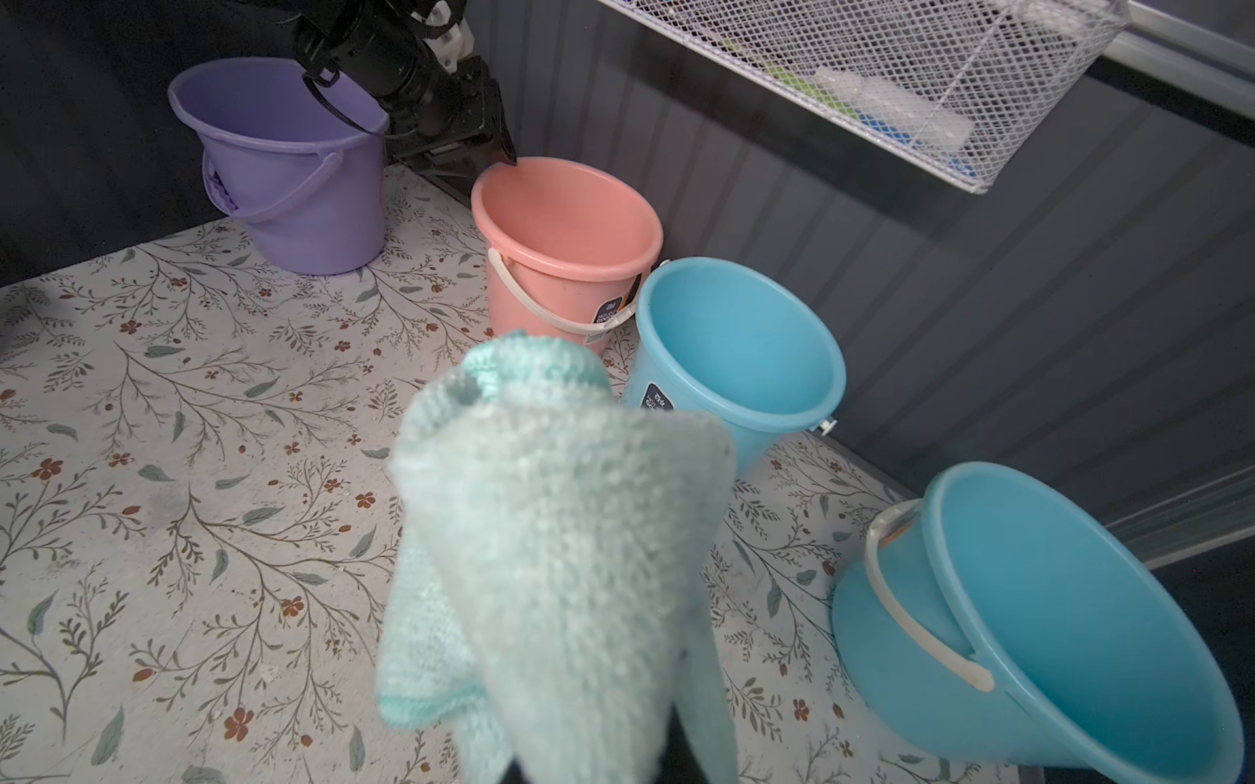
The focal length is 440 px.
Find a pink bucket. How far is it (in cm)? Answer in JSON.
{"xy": [572, 230], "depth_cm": 59.7}
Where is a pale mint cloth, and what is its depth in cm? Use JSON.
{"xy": [546, 643], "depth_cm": 5.4}
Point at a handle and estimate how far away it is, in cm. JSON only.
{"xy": [965, 668], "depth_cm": 30.9}
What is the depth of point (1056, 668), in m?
0.393
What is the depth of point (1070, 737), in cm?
27.7
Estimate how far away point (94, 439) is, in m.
0.406
